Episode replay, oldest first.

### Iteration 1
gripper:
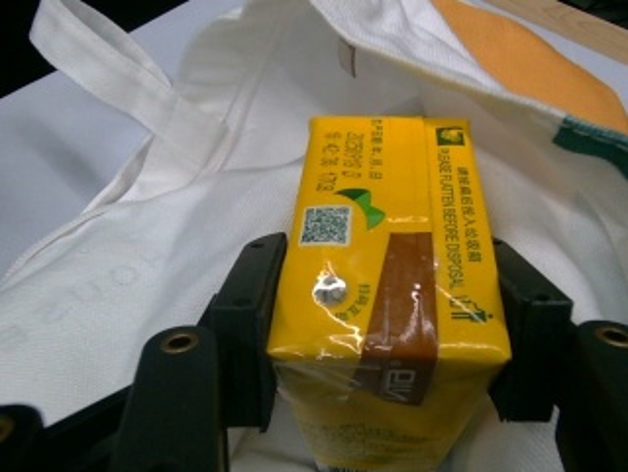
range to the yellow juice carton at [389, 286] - 7.9 cm

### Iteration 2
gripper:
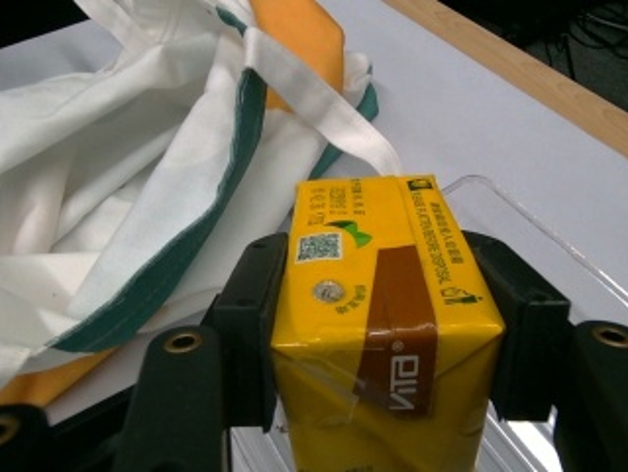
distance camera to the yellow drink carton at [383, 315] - 7.4 cm
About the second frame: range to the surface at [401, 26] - 42.6 cm
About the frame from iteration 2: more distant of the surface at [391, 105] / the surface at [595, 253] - The surface at [391, 105]
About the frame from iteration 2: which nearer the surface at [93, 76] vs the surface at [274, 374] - The surface at [274, 374]
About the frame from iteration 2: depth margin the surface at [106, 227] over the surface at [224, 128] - 6.9 cm
